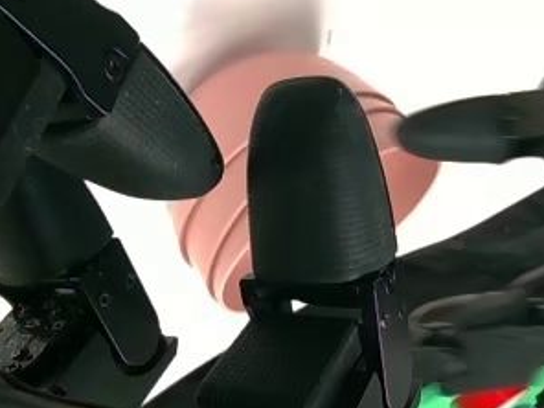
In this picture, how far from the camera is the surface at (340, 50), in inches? 15.2 inches.
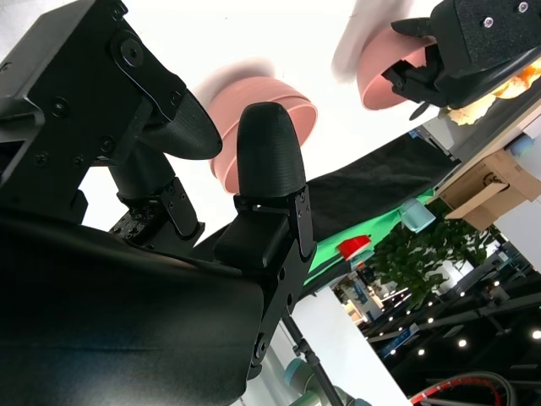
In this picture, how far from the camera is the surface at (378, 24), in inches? 15.0 inches.
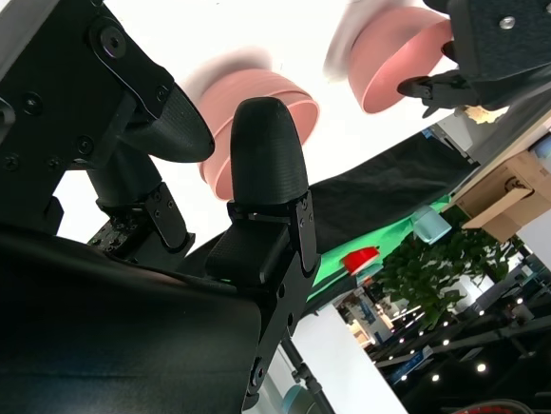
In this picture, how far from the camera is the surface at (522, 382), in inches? 168.5 inches.
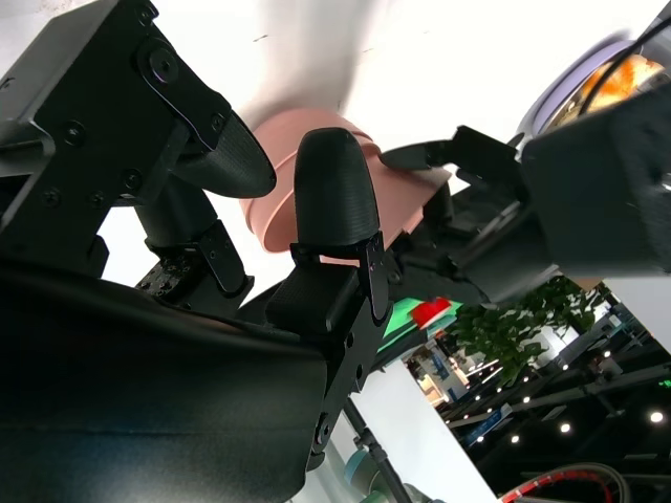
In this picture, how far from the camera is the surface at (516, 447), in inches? 199.1 inches.
